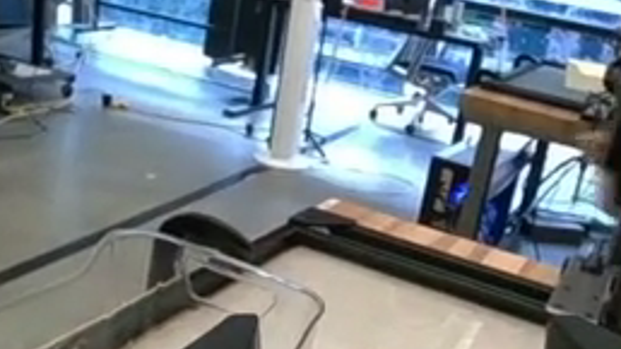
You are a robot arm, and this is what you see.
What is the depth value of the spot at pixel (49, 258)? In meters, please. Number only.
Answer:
2.55
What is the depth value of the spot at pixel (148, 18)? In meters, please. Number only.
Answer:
5.38
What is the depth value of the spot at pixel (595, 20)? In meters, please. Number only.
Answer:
4.34
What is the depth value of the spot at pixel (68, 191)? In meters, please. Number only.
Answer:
3.14
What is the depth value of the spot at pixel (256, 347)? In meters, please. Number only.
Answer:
0.10
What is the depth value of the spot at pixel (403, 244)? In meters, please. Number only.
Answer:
0.88
